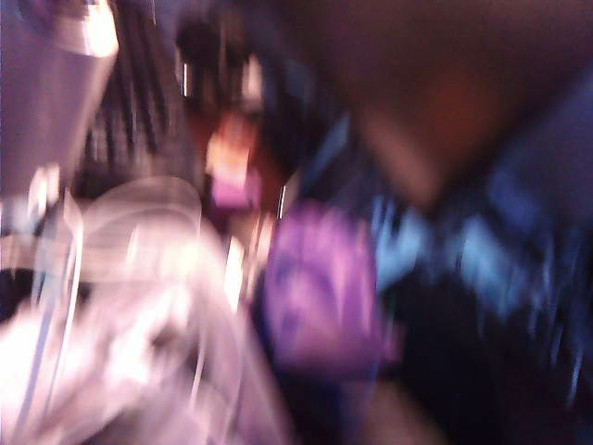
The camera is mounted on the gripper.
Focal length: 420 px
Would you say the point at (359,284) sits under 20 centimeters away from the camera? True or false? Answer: False
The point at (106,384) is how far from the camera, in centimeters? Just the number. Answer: 21.4
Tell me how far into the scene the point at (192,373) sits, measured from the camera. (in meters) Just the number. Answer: 0.284
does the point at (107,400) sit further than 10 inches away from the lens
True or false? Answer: False
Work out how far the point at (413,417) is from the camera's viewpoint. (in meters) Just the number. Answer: 0.395
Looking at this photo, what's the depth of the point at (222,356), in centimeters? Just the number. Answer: 28.5
